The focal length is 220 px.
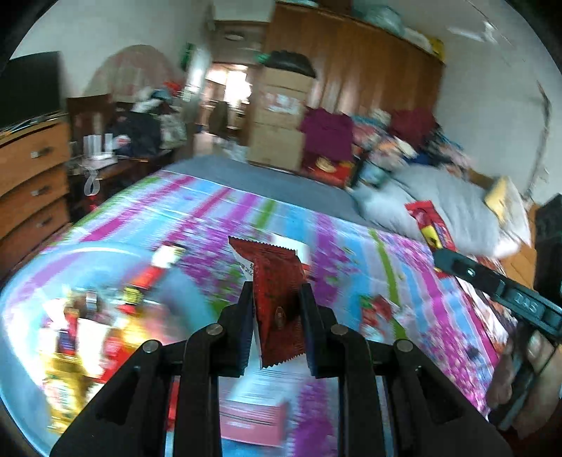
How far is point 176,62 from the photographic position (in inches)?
68.11

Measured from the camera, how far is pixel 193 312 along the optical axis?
0.244 m

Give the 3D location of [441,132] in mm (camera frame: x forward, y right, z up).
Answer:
(1429, 1508, 956)

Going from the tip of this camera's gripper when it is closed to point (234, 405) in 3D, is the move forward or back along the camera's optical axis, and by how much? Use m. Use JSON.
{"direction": "forward", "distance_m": 0.096}

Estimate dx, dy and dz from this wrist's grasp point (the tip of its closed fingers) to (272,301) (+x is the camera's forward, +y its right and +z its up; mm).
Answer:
(-24, -4, 1)

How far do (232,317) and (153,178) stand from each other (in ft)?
3.104

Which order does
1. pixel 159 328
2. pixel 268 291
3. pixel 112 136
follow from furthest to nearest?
pixel 112 136 > pixel 159 328 > pixel 268 291

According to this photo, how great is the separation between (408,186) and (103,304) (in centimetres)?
136.1

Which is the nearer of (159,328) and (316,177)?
(159,328)

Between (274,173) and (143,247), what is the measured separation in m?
0.990

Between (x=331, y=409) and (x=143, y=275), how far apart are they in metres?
0.359

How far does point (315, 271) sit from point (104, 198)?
1.363 metres

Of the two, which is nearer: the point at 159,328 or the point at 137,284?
the point at 159,328

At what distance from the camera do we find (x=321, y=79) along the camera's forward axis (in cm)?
171.6

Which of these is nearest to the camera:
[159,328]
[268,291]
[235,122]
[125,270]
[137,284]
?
[268,291]

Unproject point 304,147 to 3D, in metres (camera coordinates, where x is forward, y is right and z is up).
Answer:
(1.636, 0.194, 0.696)

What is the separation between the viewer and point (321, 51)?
61.20 inches

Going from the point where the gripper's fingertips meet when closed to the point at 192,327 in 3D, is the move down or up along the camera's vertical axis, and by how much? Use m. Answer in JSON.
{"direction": "down", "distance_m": 0.078}

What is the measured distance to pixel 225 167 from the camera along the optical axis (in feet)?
3.838

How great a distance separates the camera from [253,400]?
24.4 cm

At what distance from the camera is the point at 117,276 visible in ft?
0.914

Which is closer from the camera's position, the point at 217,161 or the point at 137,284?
the point at 137,284

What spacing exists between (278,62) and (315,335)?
77.01 inches

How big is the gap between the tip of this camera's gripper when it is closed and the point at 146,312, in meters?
0.202

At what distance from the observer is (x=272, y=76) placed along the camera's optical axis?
145.7cm

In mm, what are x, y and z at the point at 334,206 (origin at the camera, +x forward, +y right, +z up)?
(1070, 276, 142)

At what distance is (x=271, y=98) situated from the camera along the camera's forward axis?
1547 millimetres
